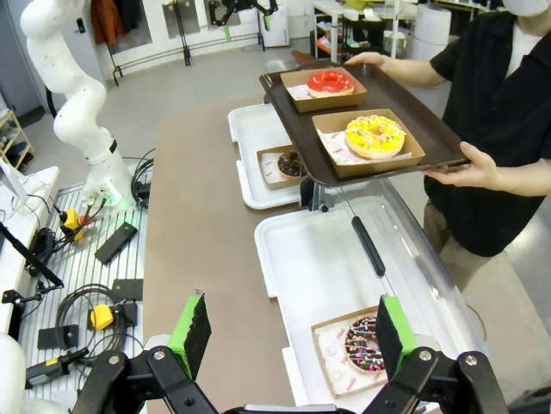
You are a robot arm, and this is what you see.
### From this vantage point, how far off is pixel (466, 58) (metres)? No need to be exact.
Approximately 0.52 m.

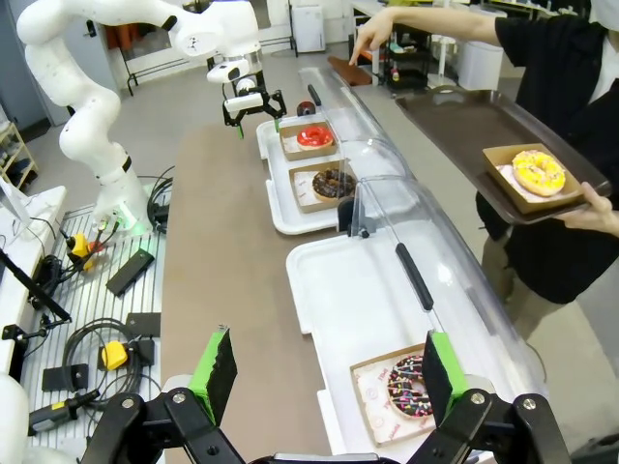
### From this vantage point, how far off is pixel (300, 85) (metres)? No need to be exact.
Approximately 3.19 m.

